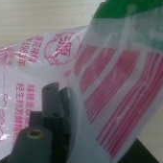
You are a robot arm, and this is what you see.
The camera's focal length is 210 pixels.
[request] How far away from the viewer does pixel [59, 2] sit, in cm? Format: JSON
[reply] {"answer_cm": 26.9}
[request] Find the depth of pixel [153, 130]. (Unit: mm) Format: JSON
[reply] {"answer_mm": 139}
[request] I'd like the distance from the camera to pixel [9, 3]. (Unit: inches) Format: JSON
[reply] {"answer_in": 11.3}
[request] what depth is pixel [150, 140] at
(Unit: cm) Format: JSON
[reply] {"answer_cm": 13.5}
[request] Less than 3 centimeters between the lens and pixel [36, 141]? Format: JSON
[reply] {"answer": false}
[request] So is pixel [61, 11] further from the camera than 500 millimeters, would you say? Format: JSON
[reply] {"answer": false}
